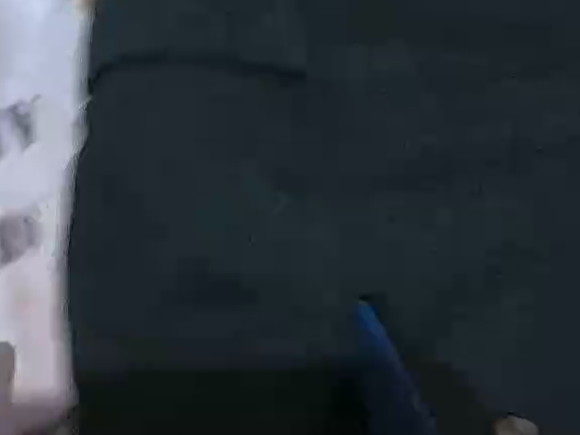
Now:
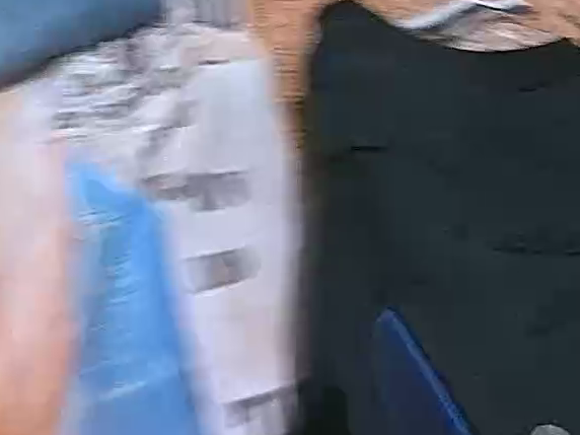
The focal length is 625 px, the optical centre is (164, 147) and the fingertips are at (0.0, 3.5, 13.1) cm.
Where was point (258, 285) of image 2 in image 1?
[42, 256]
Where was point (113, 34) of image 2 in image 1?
out of view
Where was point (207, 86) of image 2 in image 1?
out of view
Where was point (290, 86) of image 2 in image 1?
out of view
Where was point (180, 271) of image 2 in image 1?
out of view
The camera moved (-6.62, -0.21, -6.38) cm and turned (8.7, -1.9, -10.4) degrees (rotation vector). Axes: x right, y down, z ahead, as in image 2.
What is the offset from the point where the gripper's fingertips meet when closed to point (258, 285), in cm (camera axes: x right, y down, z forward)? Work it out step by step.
Match in image 1: (42, 256)
Lens distortion: small
Corrected for the turn = (42, 256) rotated by (-8.7, 1.9, 10.4) degrees = (32, 333)
Shift in x = 32 − 258 = -226 px
Pixels from centre = 32 − 164 = -132 px
Depth = (focal length × move right − pixels from centre × move ahead) ÷ shift = (625 × (-6.62) − (-132) × (-6.38)) ÷ (-226) = (-4137.5 − 842.16) ÷ (-226) = -4979.66 ÷ (-226) = 22.0 cm
Right of the camera ≈ 3.4 cm
Down from the camera ≈ 5.0 cm
Offset = (right, down, depth) − fingertips = (3.4, 5.0, 22.0) − (0.0, 3.5, 13.1) = (3.4, 1.5, 8.9) cm
Between the fingers? no
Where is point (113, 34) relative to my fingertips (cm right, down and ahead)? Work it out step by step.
Match in image 1: out of view, so can't triangulate
Depth by eye ≈ 33.1 cm
Right of the camera ≈ -2.8 cm
Down from the camera ≈ -6.1 cm
Offset = (right, down, depth) − fingertips = (-2.8, -6.1, 33.1) − (0.0, 3.5, 13.1) = (-2.8, -9.6, 20.0) cm
Between the fingers? no
